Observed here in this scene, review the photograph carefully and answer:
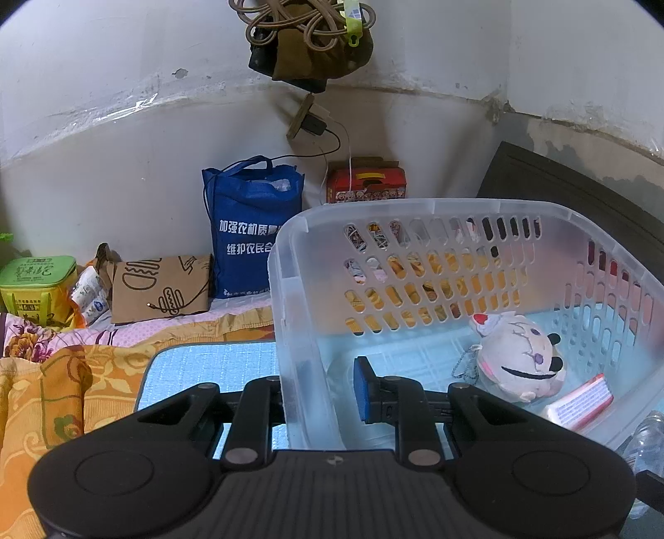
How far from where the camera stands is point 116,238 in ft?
2.40

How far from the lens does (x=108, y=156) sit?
1.961 feet

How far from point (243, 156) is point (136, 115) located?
32.8cm

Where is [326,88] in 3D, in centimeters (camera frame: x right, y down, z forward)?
(-0.8, -58.3, 73.2)

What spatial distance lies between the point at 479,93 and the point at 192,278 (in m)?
1.19

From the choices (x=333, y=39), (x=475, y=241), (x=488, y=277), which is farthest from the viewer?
(x=333, y=39)

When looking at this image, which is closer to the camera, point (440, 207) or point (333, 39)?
point (440, 207)

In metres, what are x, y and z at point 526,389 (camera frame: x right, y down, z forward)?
(0.130, 0.062, 0.167)

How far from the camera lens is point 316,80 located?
60.6cm

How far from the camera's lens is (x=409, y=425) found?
0.236 ft

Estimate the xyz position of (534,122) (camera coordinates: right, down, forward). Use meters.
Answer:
(0.782, -0.660, 0.850)

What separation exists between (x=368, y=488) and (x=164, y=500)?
0.130 ft

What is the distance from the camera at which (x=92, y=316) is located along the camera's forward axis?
0.69 metres

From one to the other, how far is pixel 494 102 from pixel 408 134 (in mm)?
450

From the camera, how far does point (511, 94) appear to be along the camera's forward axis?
2.918 ft

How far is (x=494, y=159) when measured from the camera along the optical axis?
103.5 cm

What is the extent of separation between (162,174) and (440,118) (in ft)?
2.97

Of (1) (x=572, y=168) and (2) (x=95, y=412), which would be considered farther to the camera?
(1) (x=572, y=168)

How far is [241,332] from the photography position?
65.5 centimetres

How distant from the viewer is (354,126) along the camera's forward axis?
2.739 feet

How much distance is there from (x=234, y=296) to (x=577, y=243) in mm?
779

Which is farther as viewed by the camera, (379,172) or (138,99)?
(379,172)

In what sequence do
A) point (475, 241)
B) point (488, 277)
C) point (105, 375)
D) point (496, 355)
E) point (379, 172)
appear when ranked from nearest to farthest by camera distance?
point (496, 355)
point (475, 241)
point (488, 277)
point (105, 375)
point (379, 172)
